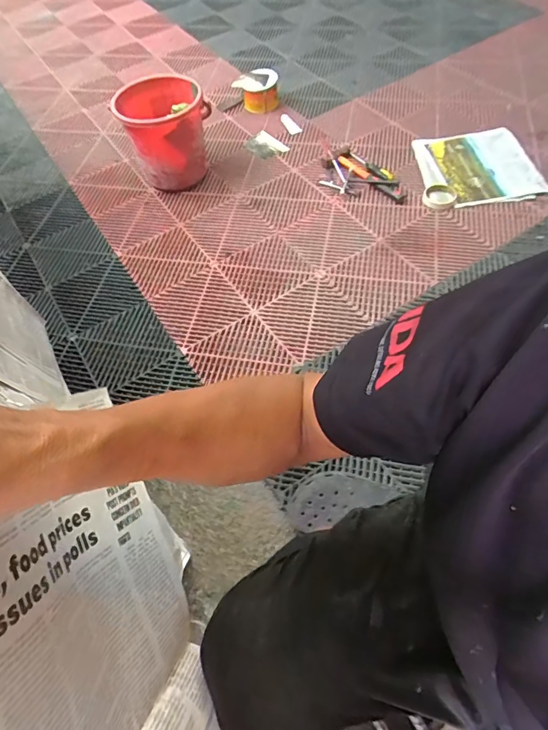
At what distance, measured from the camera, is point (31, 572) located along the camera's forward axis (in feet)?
0.891

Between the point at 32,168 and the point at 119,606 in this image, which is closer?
the point at 119,606

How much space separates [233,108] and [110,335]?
3.528 ft

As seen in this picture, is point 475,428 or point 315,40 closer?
point 475,428

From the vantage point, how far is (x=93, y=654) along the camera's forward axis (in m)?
0.307

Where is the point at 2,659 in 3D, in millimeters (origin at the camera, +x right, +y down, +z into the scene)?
(-148, 161, 232)

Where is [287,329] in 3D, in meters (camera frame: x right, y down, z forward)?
(0.032, -0.083, 1.000)

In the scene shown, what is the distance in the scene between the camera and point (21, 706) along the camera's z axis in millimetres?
236

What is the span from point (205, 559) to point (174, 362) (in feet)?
1.386

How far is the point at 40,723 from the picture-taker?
0.247 meters

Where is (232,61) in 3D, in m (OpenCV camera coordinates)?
(-0.177, -1.299, 1.821)

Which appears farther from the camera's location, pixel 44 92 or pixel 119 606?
pixel 44 92

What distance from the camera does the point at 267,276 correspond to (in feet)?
3.582

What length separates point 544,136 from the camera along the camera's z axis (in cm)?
139.8

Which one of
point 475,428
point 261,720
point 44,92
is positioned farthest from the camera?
point 44,92

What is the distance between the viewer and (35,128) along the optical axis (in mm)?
1624

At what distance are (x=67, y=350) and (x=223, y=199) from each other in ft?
2.054

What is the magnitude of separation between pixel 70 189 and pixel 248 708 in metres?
1.441

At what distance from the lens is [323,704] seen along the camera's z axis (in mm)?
349

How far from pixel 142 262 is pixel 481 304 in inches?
41.21

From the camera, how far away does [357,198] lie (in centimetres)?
122.4

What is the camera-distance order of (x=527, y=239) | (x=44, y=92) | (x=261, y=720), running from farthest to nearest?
1. (x=44, y=92)
2. (x=527, y=239)
3. (x=261, y=720)

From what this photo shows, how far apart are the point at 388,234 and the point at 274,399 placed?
95.6cm
